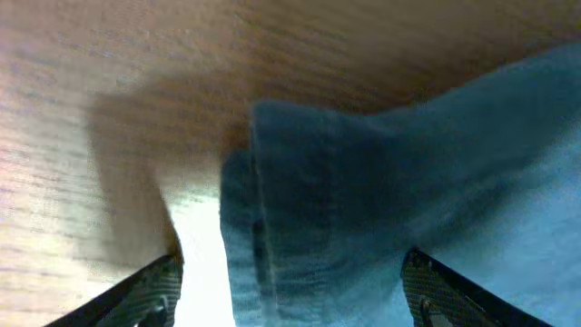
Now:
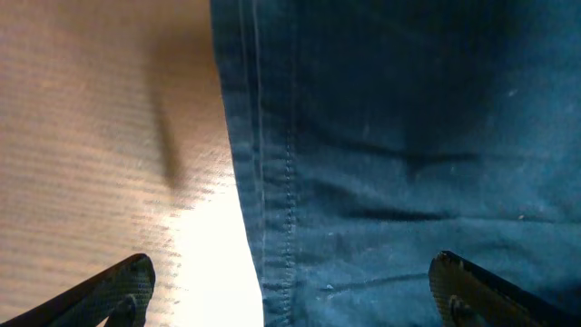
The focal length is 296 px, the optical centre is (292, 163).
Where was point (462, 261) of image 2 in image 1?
on the gripper
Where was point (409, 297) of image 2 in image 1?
hidden
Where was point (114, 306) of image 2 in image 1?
on the gripper
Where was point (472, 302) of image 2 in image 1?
on the gripper
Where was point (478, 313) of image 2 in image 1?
on the gripper
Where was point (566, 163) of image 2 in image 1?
out of view
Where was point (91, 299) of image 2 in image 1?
on the gripper
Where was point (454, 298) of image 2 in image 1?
on the gripper
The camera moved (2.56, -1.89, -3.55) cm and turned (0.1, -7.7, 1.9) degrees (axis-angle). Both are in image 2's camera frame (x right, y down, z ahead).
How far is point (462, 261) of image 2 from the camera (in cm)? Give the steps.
Match in image 1: it moves with the camera, so can't triangulate
Depth ~ 8.2 cm
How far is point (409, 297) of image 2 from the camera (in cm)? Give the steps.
Match in image 1: hidden, so can't triangulate
Depth ~ 14.9 cm
